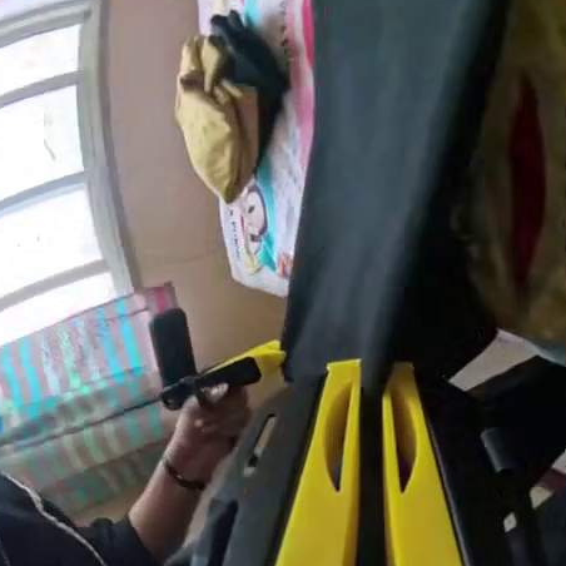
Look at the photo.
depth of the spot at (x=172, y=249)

1.51m

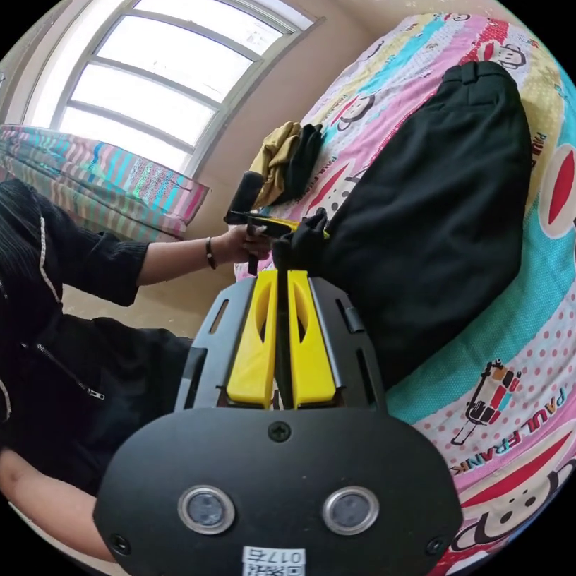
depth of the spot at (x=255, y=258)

0.39m

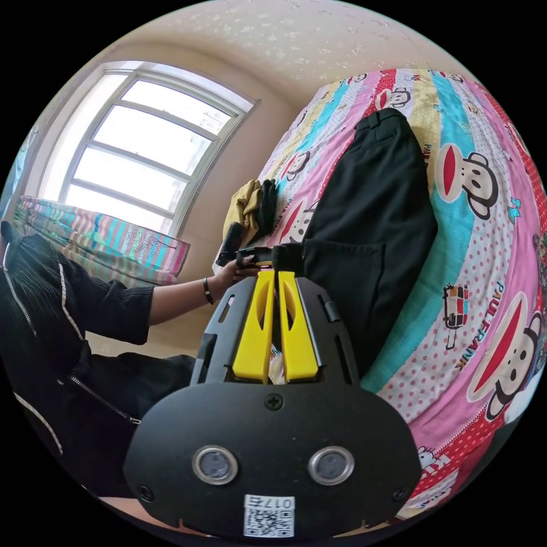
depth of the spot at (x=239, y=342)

0.07m

